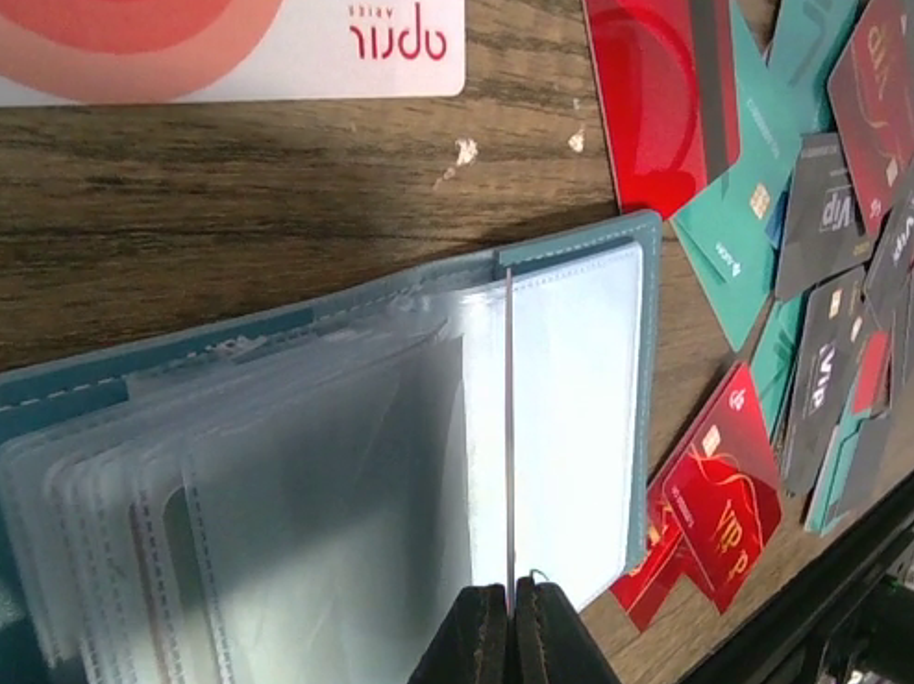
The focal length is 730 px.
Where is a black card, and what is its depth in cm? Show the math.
Location: (826, 241)
Endpoints: (822, 279), (841, 142)
Size in the image = √((841 - 822)² + (279 - 142)²) = 138 px
Physical size ≈ 5.1 cm
Depth = focal length × physical size / size in the image = 730 × 5.1 / 138 = 27.0 cm
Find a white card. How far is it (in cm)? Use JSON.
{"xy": [32, 6], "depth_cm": 8.1}
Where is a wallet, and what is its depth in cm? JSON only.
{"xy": [308, 453], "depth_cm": 9.9}
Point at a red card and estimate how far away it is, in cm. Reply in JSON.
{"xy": [872, 97], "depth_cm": 26.0}
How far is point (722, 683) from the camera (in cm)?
34.2
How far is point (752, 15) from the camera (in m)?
0.197
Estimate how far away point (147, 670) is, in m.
0.087
